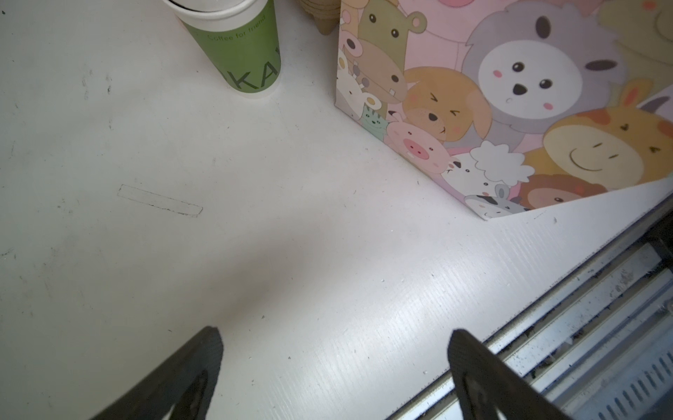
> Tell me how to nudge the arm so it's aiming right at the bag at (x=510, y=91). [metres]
right 0.103; up 0.085
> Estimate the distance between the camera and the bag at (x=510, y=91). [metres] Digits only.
0.136
